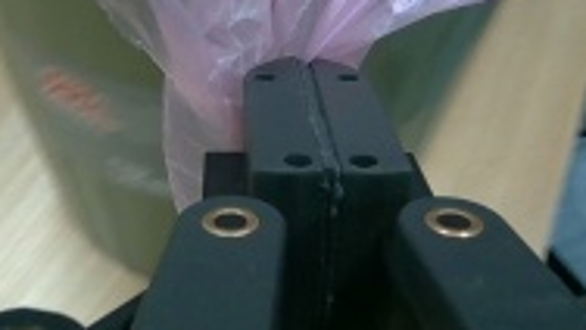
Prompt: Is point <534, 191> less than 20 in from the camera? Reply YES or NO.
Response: YES

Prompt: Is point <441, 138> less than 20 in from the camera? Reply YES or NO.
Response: YES

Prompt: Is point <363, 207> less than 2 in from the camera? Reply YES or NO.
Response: NO

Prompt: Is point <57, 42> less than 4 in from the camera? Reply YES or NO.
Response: NO

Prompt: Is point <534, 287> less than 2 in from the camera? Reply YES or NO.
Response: NO

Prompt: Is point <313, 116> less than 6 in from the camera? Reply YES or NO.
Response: YES

